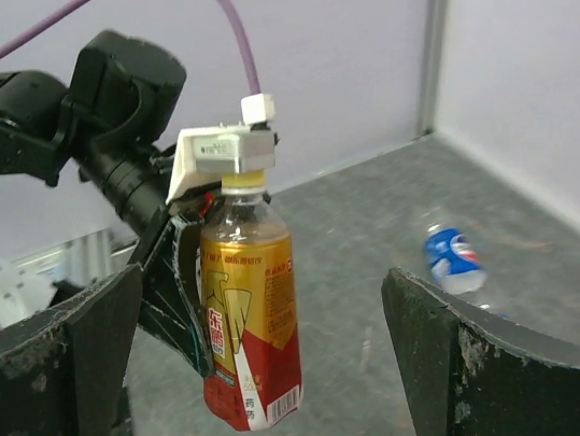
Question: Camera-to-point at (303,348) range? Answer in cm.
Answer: Approximately 56.7 cm.

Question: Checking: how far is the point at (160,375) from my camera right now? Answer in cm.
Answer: Approximately 55.9 cm.

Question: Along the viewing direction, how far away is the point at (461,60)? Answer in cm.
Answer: Approximately 81.7 cm.

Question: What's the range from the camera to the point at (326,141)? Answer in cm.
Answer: Approximately 89.9 cm.

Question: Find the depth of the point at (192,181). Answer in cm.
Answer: Approximately 27.3 cm.

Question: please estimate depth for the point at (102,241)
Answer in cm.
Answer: Approximately 78.2 cm.

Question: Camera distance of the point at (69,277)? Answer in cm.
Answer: Approximately 72.0 cm.

